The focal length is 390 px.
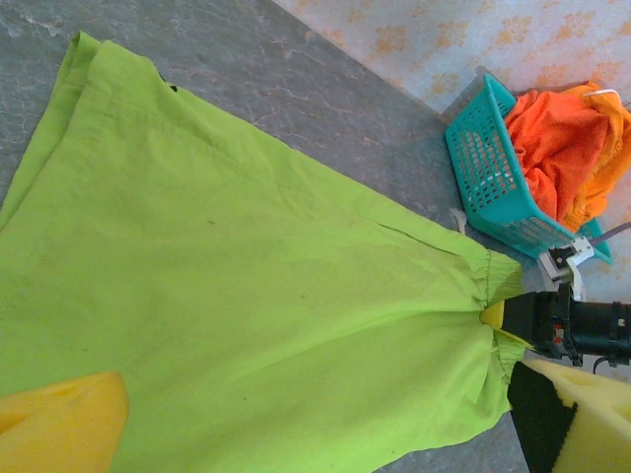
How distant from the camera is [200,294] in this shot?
0.26 metres

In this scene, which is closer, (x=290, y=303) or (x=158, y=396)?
(x=158, y=396)

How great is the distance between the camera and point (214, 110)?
31.7 cm

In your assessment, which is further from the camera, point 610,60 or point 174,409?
point 610,60

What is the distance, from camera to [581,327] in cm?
39.8

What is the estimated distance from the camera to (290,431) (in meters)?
0.25

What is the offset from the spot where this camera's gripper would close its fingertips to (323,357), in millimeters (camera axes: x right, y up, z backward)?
(9, -59, -208)

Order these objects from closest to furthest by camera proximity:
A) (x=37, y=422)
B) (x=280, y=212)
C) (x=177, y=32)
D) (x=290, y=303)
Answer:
(x=37, y=422) < (x=290, y=303) < (x=280, y=212) < (x=177, y=32)

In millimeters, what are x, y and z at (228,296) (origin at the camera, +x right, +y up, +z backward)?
(-57, -40, -267)

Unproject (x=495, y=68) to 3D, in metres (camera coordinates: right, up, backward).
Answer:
(0.312, 0.286, -0.649)

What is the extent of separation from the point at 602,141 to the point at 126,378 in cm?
77.3

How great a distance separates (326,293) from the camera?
1.063ft

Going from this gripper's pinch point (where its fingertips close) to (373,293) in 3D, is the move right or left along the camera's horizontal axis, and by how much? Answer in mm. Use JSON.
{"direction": "right", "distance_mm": 56}

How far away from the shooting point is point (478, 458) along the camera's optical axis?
39.8 cm

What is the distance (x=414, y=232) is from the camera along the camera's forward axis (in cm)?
43.9

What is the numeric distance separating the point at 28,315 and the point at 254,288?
0.444 ft

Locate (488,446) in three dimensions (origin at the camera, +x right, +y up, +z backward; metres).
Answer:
(0.192, -0.227, -0.416)

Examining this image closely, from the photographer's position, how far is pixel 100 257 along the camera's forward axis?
22.7 cm

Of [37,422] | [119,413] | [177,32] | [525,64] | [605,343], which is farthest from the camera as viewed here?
[525,64]

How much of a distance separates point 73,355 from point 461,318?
0.39m

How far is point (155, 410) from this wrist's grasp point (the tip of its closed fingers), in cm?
16.0

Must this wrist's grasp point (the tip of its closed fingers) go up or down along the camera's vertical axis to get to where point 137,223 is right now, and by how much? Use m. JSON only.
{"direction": "up", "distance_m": 0.044}

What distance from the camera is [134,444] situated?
0.20m

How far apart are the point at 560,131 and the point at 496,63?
17.0 cm

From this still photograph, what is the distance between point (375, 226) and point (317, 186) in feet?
0.26

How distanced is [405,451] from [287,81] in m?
0.39

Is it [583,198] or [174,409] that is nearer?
[174,409]
